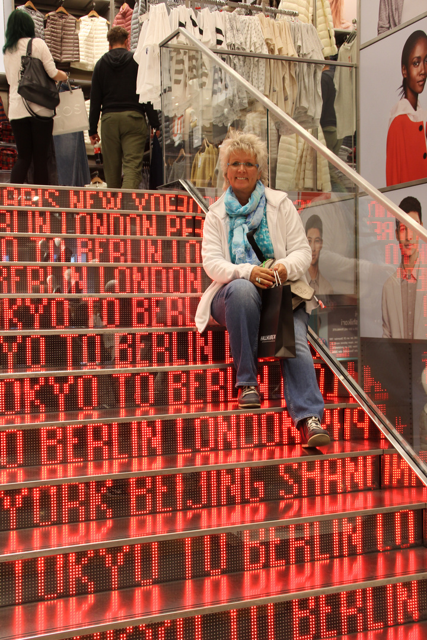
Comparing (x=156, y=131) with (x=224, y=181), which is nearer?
(x=224, y=181)

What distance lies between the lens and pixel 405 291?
261 centimetres

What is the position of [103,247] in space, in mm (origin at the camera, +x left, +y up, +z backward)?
(665, 439, -3691)

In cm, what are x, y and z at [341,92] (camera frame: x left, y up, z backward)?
(-106, 189, -505)

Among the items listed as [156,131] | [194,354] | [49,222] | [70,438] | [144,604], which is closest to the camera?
[144,604]

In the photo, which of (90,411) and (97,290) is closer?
(90,411)

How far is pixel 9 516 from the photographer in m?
2.22

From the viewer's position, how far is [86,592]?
2.10 metres

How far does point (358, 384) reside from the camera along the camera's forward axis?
2.98 meters

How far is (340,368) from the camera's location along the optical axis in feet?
10.2

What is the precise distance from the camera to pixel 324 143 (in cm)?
500

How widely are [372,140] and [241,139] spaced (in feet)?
6.65

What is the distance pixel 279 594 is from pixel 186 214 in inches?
104

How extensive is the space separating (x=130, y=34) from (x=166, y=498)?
18.5ft

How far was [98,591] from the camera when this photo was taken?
2.11m

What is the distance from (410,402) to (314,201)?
49.0 inches

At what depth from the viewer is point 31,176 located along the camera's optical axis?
6.55 m

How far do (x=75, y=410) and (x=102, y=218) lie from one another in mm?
1549

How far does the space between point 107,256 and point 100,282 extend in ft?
0.96

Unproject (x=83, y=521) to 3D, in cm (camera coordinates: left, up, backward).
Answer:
(49, -76, -230)

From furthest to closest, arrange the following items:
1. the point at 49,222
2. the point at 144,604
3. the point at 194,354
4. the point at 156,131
the point at 156,131 → the point at 49,222 → the point at 194,354 → the point at 144,604

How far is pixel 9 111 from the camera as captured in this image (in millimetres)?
4816
